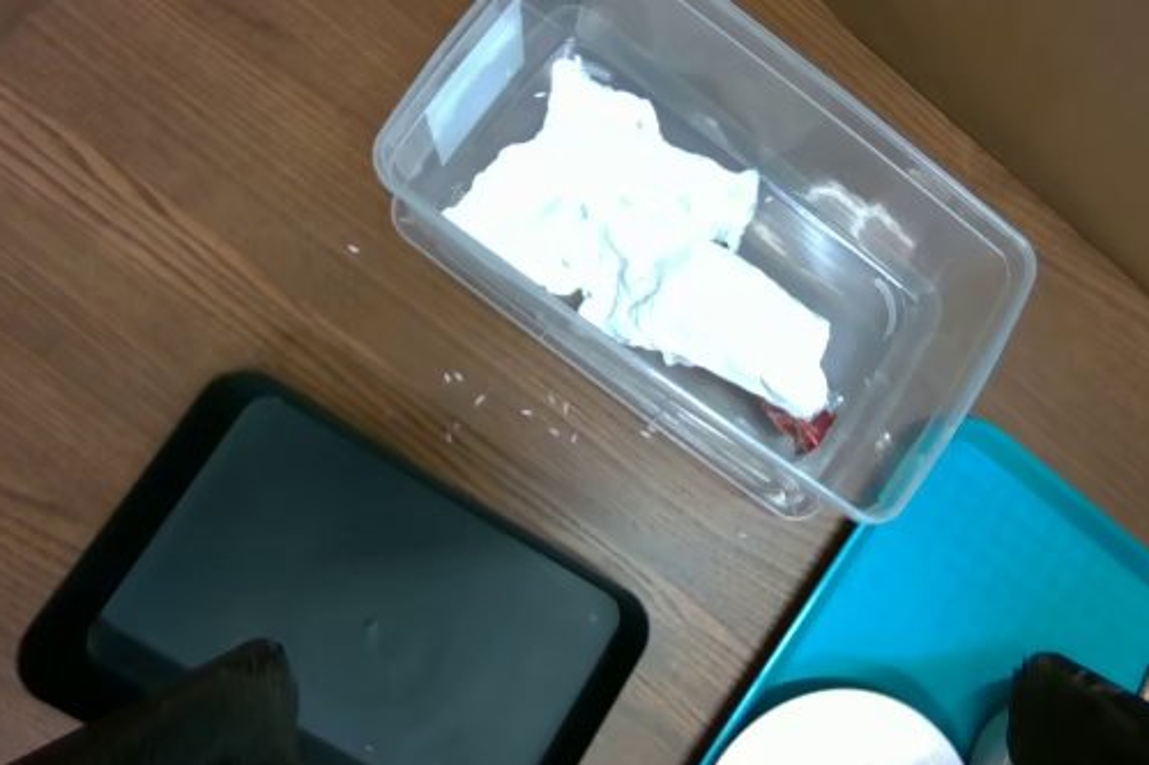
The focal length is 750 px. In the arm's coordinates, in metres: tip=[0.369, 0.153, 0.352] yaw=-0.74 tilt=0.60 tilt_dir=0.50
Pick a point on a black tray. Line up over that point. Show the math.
Black tray: at (282, 538)
Going straight down, the gripper lands at: (521, 533)
Error right in the picture ≈ -0.132 m
Error up in the picture ≈ -0.003 m
Picture right, in the arm's axes = (cos(yaw), sin(yaw)) = (cos(-0.74), sin(-0.74)) = (0.738, -0.674)
Picture up, in the arm's axes = (-sin(yaw), cos(yaw)) = (0.674, 0.738)
Move = error right · picture right + error up · picture up = -0.132 · (0.738, -0.674) + (-0.003) · (0.674, 0.738) = (-0.099, 0.087) m
Goal = tip + move = (0.369, 0.153) + (-0.099, 0.087) = (0.270, 0.240) m
Distance to move = √((-0.099)² + 0.087²) = 0.132 m
Lined up before moving (within 0.02 m)? 0.132 ≥ 0.02, so no
